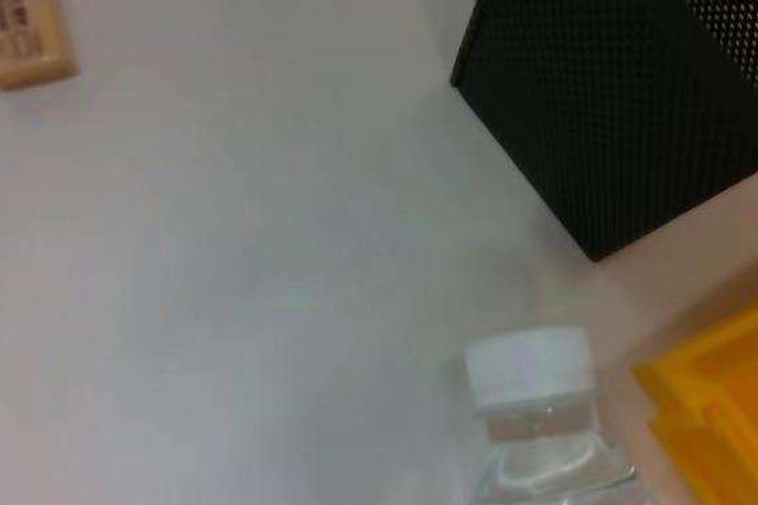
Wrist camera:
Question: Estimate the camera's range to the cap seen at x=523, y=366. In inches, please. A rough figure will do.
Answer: Around 8 in.

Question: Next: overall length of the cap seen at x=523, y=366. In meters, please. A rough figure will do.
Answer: Around 0.03 m.

